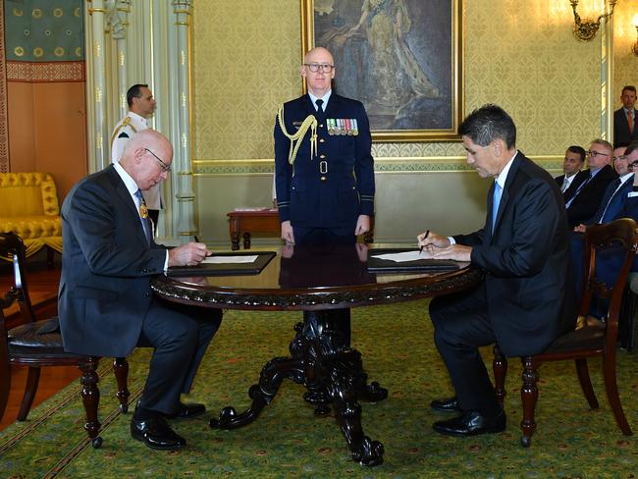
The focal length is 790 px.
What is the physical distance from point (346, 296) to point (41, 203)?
6654mm

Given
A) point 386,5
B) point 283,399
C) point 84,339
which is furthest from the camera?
point 386,5

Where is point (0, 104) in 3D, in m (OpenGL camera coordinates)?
(-3.36, 1.42, -8.39)

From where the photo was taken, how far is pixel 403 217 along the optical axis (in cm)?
780

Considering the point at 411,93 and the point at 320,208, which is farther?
the point at 411,93

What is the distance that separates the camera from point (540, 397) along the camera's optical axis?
12.1 feet

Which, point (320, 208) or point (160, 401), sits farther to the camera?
point (320, 208)

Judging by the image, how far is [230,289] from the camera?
255 cm

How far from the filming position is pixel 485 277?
3.10 m

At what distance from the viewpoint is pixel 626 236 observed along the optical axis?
3066 millimetres

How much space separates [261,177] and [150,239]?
4.46 metres

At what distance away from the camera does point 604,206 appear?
516cm

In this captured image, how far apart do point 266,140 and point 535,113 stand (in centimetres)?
261

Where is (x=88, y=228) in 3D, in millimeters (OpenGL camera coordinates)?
(-851, 42, -2939)

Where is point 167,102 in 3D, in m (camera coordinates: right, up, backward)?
(-1.45, 1.31, -7.59)

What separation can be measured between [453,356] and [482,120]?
922 mm

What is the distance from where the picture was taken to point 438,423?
3256 millimetres

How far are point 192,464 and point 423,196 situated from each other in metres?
5.21

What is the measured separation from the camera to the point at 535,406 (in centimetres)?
330

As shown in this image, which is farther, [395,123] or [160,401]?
[395,123]

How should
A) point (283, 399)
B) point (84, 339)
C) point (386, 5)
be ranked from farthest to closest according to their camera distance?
point (386, 5) → point (283, 399) → point (84, 339)

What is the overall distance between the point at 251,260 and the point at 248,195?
4.73 meters

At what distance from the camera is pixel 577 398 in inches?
144
